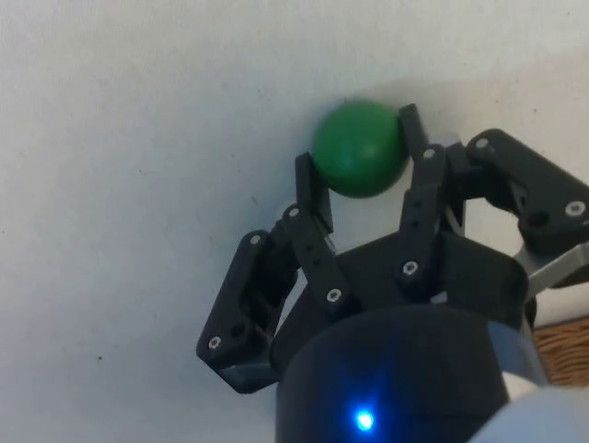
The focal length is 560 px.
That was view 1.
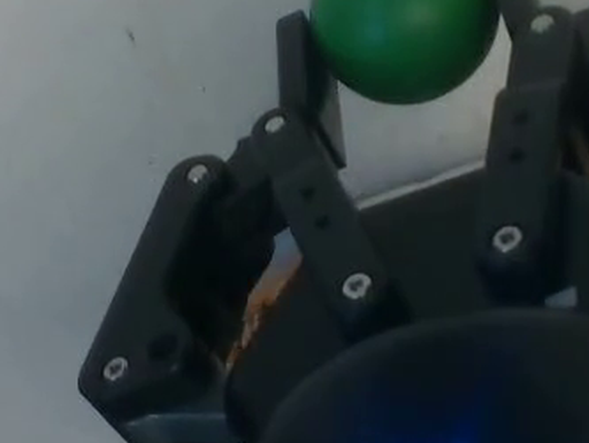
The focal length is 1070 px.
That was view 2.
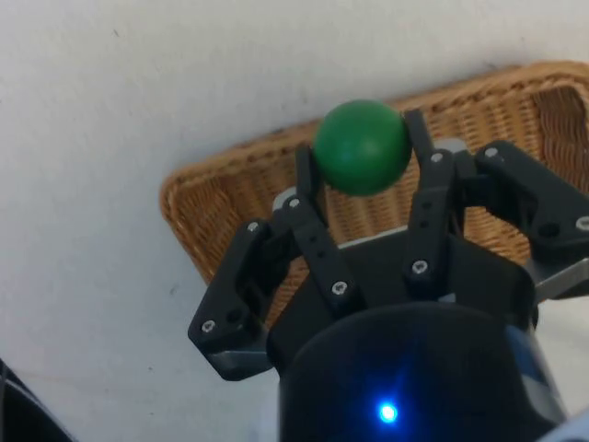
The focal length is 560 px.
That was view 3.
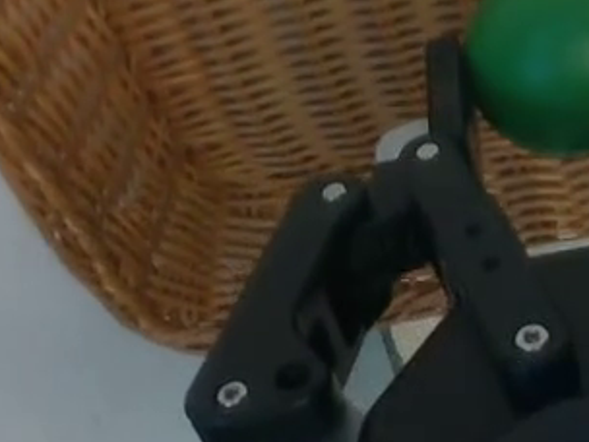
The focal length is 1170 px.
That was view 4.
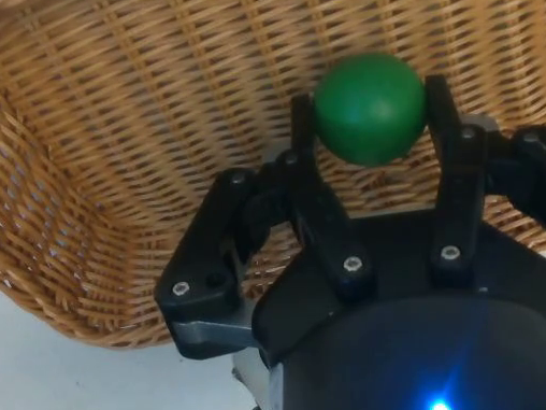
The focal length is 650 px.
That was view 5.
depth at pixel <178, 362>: 44.0 cm.
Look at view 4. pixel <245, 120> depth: 40.3 cm.
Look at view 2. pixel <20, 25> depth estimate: 38.8 cm.
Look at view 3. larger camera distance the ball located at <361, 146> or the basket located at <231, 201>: The basket.
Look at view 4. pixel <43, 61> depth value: 36.3 cm.
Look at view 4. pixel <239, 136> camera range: 40.7 cm.
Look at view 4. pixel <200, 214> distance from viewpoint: 42.3 cm.
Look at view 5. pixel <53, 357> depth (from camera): 43.2 cm.
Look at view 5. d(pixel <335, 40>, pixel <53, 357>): 28.8 cm.
